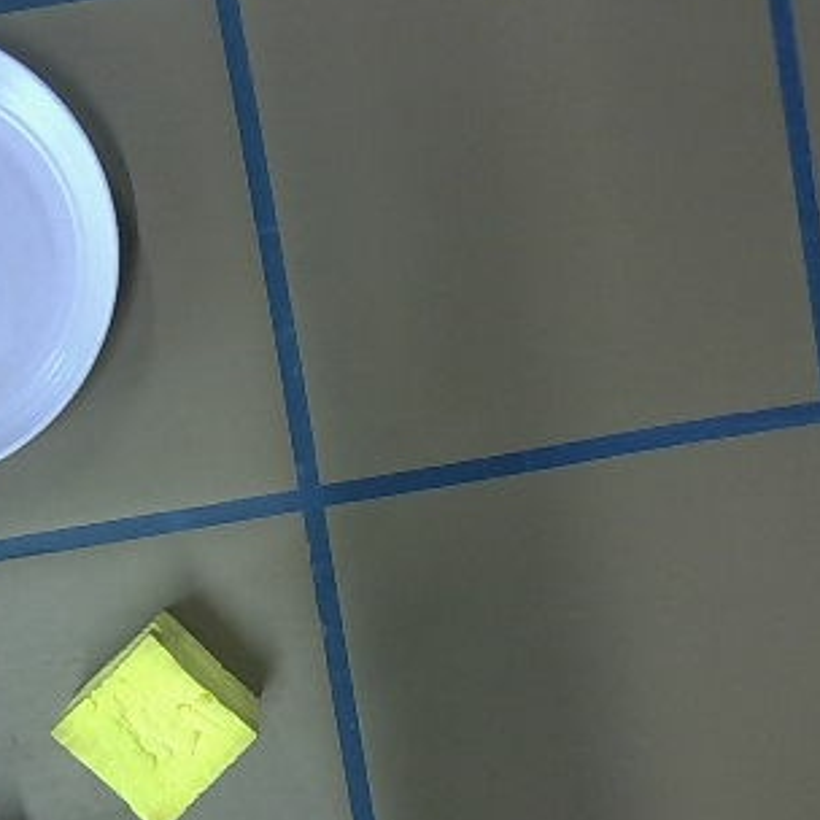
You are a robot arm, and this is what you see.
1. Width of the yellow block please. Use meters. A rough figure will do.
0.07
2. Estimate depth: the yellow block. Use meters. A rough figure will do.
0.51
